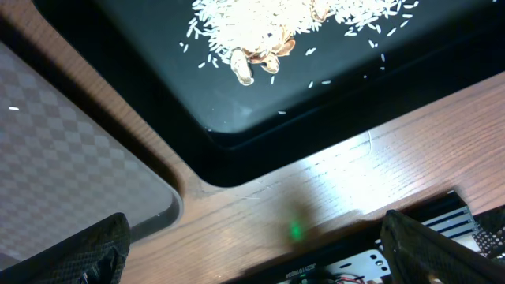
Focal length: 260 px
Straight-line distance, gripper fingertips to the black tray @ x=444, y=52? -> approximately 19.3 centimetres
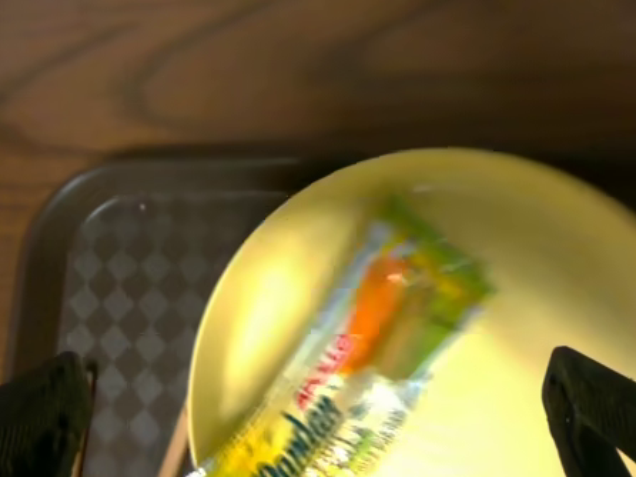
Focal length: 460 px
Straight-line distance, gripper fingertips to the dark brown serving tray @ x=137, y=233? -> approximately 14.3 centimetres
